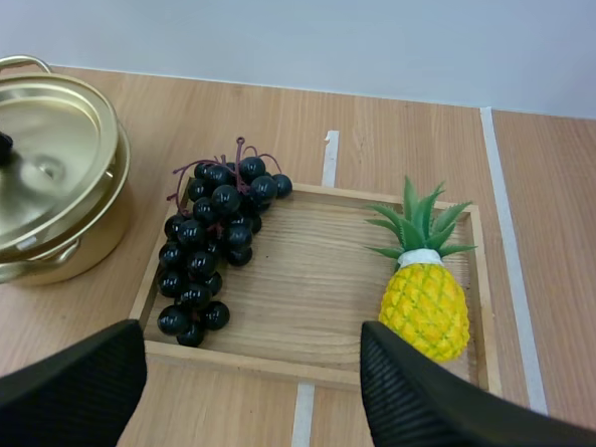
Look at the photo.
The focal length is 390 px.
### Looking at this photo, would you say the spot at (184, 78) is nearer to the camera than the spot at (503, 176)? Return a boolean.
False

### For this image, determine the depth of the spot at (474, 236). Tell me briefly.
Maybe 31.6 cm.

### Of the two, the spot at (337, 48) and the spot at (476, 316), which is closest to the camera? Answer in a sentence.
The spot at (476, 316) is closest.

